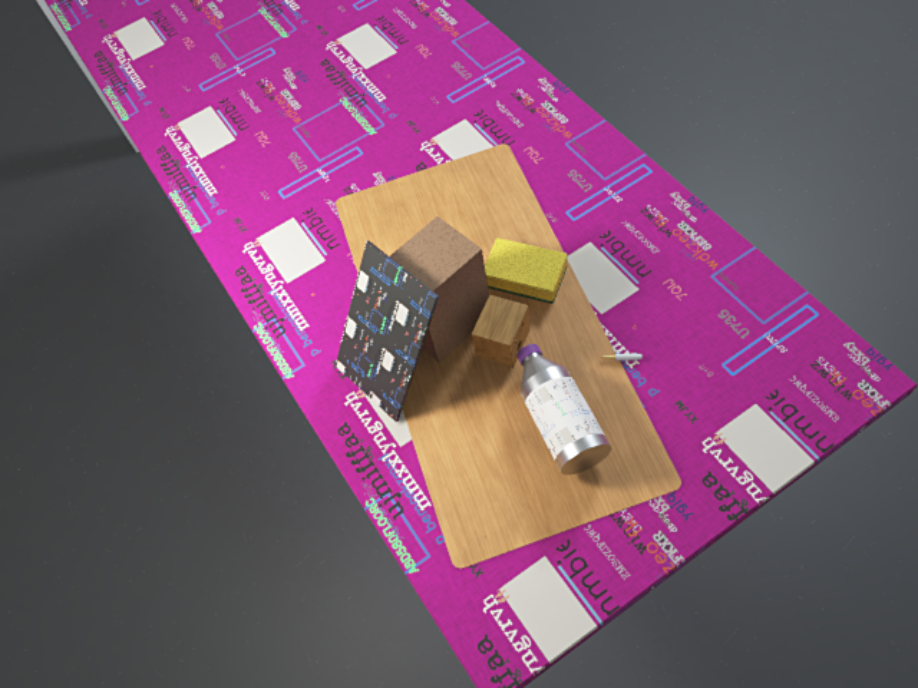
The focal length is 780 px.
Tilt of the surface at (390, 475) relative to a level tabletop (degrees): 0
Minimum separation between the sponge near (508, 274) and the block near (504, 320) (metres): 0.04
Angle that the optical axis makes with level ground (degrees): 59
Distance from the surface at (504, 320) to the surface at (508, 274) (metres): 0.10
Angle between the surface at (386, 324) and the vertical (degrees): 32
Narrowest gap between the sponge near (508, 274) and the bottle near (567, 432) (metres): 0.09
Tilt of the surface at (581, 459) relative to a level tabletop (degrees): 89
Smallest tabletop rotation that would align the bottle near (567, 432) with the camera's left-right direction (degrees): 68
